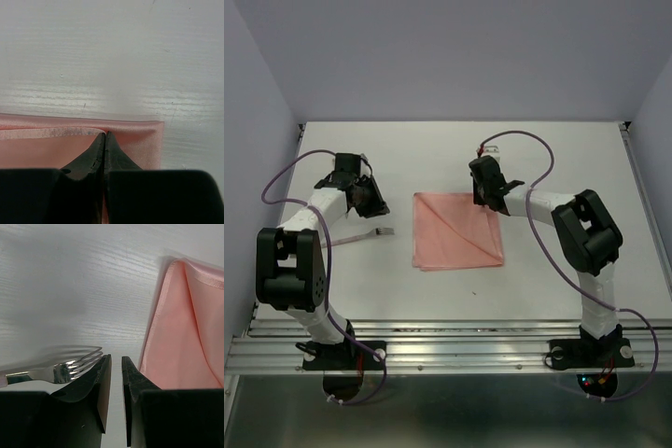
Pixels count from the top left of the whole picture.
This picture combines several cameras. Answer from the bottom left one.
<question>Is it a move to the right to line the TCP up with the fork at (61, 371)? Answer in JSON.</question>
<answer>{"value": false}</answer>
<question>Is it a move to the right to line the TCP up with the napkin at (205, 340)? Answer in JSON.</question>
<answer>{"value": true}</answer>
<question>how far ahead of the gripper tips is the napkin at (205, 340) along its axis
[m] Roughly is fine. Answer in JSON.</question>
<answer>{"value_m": 0.09}</answer>
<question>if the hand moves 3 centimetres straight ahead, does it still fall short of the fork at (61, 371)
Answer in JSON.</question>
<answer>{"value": false}</answer>
